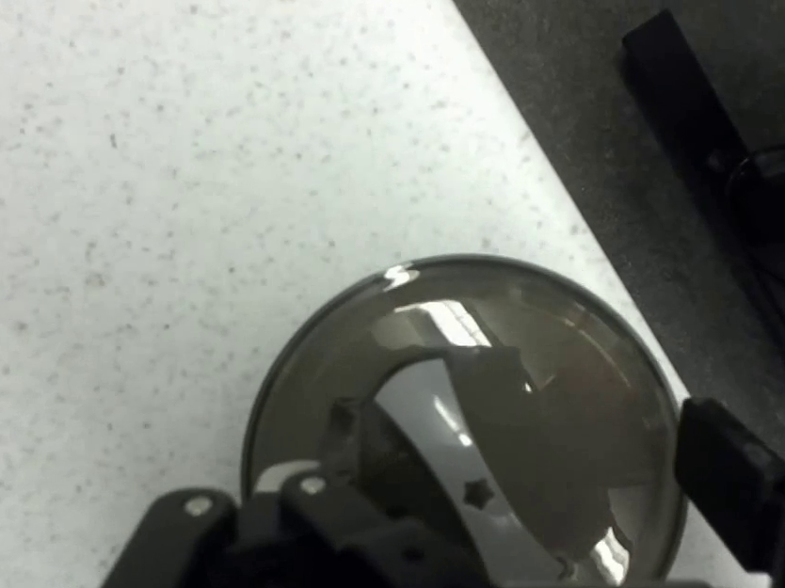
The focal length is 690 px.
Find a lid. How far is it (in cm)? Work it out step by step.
Position in the image: (467, 391)
Edges: (289, 344), (673, 481)
Apparent span = √((673 - 289)² + (481 - 344)²) = 408 px
Actual span ≈ 10.0 cm
Depth = focal length · actual span / apparent span = 690 · 10.0 / 408 = 16.9 cm
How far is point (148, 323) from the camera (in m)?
0.180
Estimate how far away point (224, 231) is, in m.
0.177
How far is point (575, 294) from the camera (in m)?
0.168
